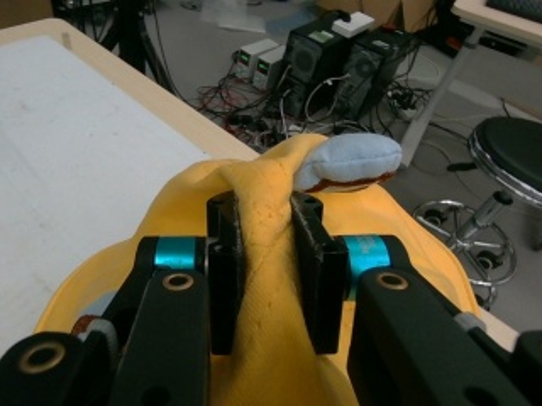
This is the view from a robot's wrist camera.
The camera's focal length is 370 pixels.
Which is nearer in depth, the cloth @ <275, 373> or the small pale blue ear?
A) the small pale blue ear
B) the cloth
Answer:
B
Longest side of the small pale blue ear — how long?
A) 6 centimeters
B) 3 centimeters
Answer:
B
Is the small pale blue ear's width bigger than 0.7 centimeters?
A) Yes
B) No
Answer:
A
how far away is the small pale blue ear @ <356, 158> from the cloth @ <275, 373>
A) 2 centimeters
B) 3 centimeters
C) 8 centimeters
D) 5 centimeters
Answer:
C
